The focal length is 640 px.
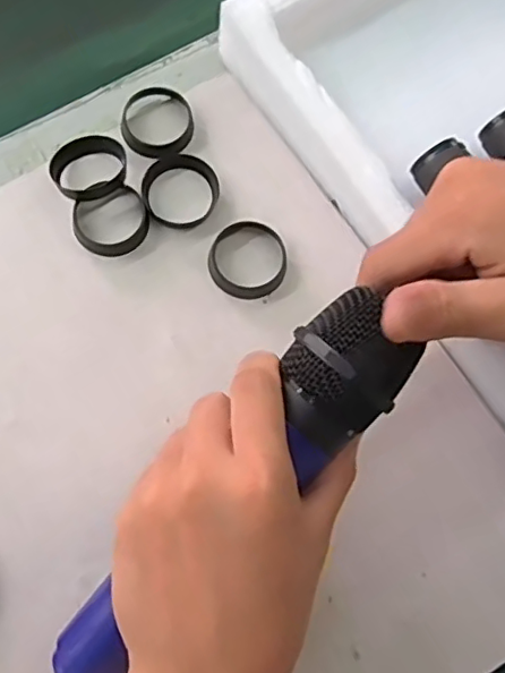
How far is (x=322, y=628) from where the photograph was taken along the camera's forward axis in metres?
0.315

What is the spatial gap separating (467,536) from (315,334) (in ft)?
0.467

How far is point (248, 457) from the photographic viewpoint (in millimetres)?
232

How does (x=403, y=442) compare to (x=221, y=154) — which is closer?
(x=403, y=442)

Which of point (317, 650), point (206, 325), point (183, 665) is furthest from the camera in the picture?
point (206, 325)

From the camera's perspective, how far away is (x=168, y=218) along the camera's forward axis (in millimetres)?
360

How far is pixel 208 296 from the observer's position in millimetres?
353

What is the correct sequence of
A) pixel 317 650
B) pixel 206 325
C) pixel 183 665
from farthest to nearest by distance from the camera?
1. pixel 206 325
2. pixel 317 650
3. pixel 183 665

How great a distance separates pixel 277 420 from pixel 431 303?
7.0cm

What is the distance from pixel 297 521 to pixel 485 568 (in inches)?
5.22

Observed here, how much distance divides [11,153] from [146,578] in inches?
10.28

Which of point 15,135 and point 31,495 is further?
point 15,135

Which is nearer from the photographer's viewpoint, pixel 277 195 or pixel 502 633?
pixel 502 633

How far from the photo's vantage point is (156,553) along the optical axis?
234mm

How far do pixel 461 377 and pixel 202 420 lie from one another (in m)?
0.155

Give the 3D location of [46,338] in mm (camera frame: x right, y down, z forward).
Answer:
(-112, 1, 338)

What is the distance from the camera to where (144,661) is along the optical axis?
234 mm

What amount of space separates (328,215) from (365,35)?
111mm

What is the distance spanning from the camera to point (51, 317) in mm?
341

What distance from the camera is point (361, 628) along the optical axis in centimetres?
31.3

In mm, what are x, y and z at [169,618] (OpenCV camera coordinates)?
(-30, 99, 230)

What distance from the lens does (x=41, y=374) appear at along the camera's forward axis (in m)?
0.334

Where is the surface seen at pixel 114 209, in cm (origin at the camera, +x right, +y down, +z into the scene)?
(-8.0, -7.3, 35.8)
